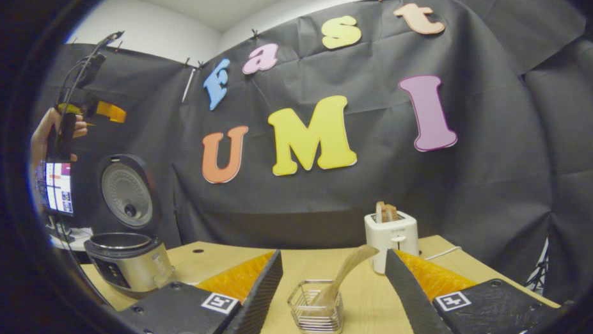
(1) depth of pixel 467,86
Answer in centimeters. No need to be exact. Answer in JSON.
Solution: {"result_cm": 52}
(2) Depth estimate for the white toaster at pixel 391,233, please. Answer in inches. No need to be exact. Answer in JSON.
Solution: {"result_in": 18}
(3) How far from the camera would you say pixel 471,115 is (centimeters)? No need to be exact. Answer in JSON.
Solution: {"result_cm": 52}
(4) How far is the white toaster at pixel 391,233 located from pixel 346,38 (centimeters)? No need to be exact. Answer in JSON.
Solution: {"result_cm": 96}
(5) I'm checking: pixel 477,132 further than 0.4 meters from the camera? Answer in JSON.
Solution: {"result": true}
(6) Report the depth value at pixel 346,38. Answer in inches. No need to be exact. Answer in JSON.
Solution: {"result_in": 32}
